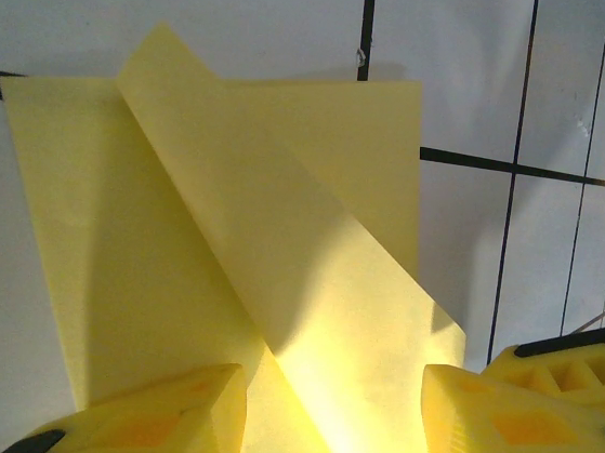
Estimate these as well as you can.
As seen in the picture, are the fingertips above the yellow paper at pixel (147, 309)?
no

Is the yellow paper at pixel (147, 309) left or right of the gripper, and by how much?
left by 3.5 cm

